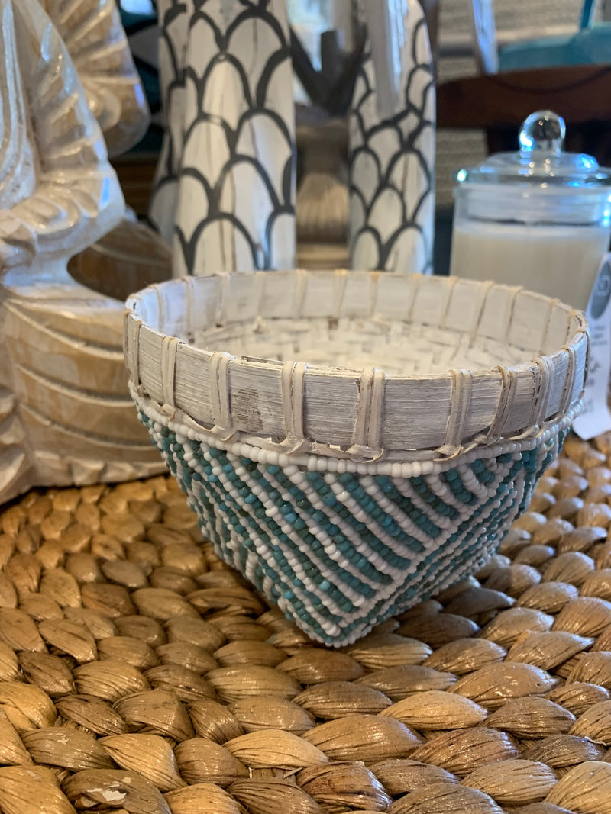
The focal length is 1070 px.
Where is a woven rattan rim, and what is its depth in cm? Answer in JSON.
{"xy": [363, 391], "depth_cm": 31.6}
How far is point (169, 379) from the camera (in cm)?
34.5
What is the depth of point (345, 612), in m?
0.37
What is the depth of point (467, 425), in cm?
32.5
